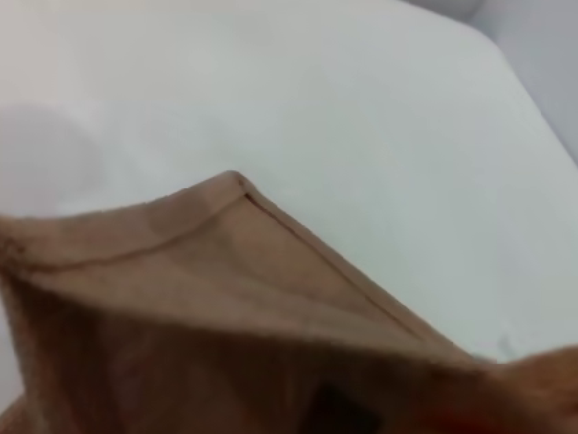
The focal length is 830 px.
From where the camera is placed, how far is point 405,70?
66.7 cm

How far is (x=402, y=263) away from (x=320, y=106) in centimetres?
14.3

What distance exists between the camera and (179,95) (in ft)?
1.607

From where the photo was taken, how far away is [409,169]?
0.554m

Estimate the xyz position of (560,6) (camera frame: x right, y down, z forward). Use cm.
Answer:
(23.7, -18.4, 76.0)

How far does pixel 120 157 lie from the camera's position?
420mm

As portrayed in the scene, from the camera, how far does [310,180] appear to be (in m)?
0.489

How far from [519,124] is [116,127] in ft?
1.241

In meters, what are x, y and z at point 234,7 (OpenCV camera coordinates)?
(-0.040, -0.150, 0.607)

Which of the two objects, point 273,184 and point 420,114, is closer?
point 273,184

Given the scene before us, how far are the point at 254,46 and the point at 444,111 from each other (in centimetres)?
16.0

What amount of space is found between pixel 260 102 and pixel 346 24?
0.600 ft

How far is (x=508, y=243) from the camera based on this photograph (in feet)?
1.765

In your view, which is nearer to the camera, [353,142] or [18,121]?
[18,121]

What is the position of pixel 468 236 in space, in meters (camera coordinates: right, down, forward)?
(0.111, 0.013, 0.523)

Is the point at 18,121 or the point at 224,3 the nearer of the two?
the point at 18,121

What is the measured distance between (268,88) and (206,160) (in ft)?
0.360

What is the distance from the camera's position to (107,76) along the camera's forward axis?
470 mm

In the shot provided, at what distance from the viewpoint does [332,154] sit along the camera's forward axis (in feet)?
1.720

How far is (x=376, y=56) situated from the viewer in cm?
66.1

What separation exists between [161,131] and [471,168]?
24.4cm
